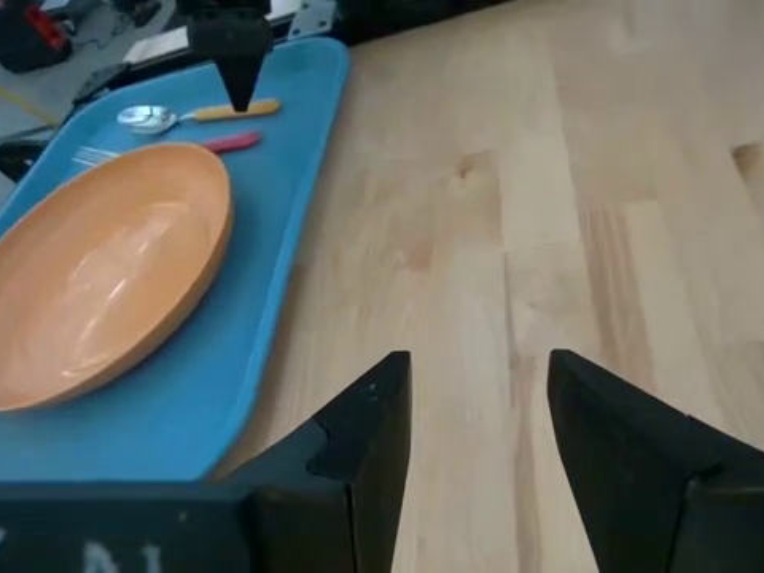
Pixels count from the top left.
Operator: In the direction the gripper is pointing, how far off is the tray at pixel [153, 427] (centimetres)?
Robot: 17.6
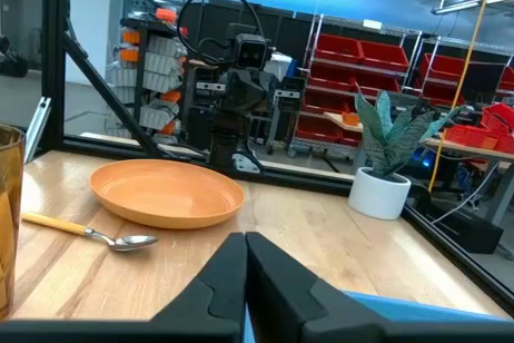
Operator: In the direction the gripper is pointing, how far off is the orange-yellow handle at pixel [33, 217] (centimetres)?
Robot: 31.4
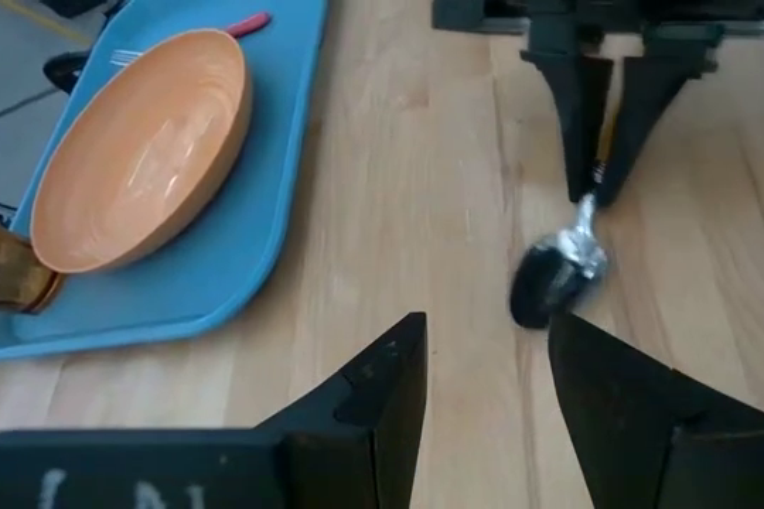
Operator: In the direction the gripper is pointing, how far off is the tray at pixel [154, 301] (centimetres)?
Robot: 22.1
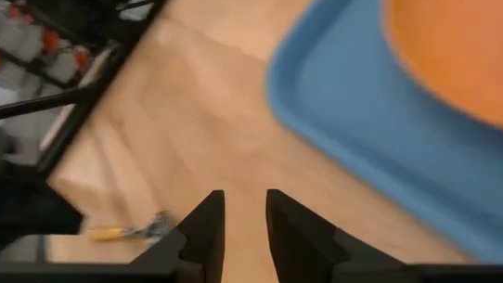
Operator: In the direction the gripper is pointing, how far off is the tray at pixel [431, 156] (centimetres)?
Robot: 6.0
